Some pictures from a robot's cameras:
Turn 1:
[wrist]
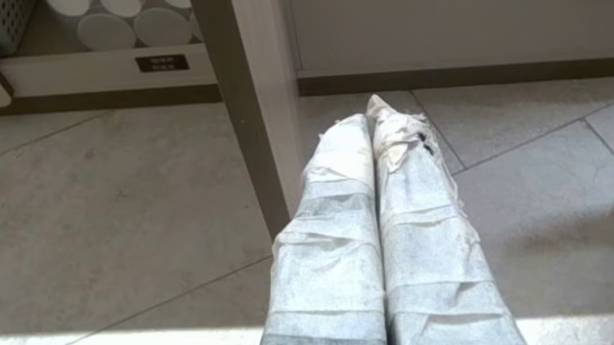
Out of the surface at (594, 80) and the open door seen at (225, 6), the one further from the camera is the surface at (594, 80).
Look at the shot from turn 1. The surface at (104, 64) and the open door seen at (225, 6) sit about 470 millimeters from each other.
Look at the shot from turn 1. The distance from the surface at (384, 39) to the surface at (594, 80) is 316 millimeters.
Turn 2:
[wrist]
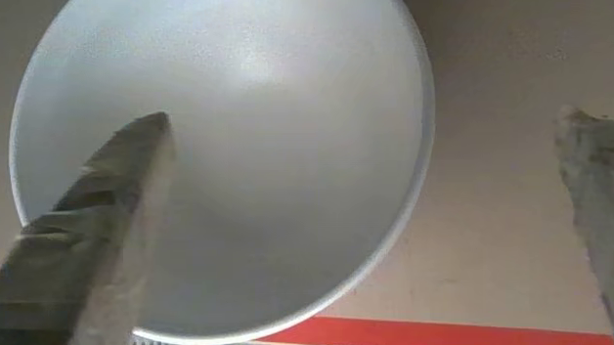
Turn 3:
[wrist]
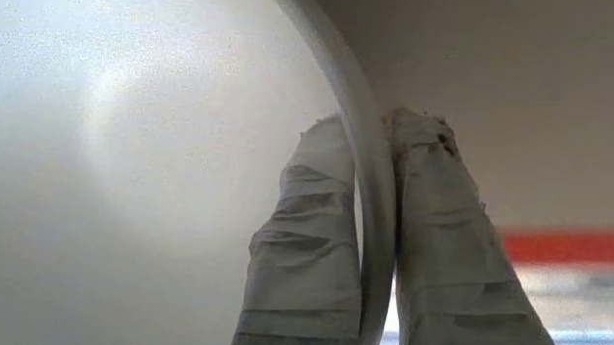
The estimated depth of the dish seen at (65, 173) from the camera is 161 millimeters.
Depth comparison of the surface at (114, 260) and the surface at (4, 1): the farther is the surface at (114, 260).
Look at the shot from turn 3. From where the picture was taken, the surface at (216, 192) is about 163 millimeters away.
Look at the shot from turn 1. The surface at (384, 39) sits 844 millimeters from the camera.
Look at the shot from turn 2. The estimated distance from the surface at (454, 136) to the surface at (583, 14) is 64 millimeters.
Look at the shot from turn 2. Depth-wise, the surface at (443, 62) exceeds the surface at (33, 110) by 45 millimeters.
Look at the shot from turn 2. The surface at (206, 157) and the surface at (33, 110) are 57 millimeters apart.
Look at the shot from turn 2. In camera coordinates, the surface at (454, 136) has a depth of 221 millimeters.
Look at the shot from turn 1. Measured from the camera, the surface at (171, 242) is 819 millimeters away.
